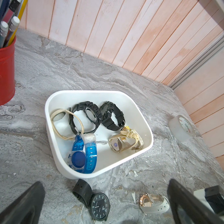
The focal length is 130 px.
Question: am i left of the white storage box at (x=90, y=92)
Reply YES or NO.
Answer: NO

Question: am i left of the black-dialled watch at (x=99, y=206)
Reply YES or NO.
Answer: NO

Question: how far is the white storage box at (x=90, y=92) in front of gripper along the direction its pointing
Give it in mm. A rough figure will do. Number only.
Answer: 219

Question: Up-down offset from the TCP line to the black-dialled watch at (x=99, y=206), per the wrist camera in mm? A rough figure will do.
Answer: 152 down

